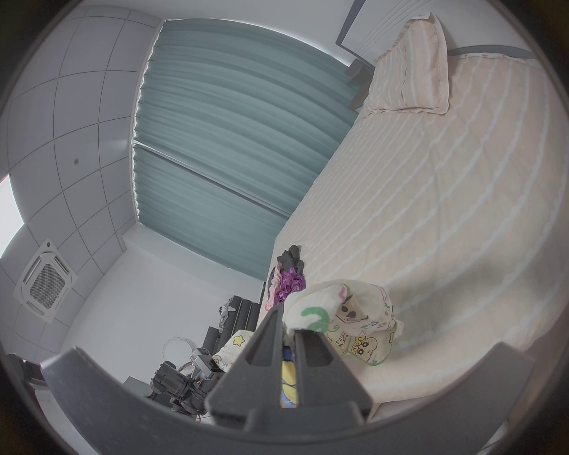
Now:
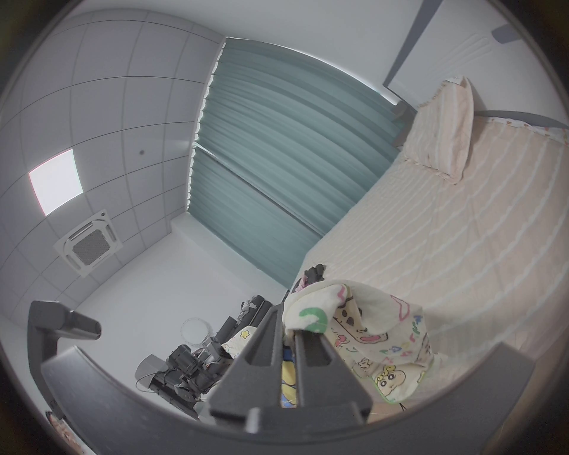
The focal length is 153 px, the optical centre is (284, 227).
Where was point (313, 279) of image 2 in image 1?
[290, 264]
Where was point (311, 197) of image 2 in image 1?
[269, 176]
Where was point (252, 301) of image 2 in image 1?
[230, 304]
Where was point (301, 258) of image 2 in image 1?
[270, 245]
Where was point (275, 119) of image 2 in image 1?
[218, 95]
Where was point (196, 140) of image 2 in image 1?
[135, 137]
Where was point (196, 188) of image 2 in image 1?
[142, 192]
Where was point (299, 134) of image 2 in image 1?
[247, 108]
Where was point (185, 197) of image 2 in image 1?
[133, 206]
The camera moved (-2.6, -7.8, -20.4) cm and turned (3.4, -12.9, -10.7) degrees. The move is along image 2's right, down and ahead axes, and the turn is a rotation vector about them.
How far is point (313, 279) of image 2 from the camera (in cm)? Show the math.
Match in image 1: (290, 264)
Lens distortion: small
Corrected for the turn = (290, 264) rotated by (-3.4, 12.9, 10.7) degrees = (317, 279)
Shift in x = 317 - 313 = 4 px, too small to triangulate
Depth by eye: about 103.2 cm
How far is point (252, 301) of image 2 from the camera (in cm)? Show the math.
Match in image 1: (230, 304)
Lens distortion: too large to triangulate
Depth by eye: about 262.8 cm
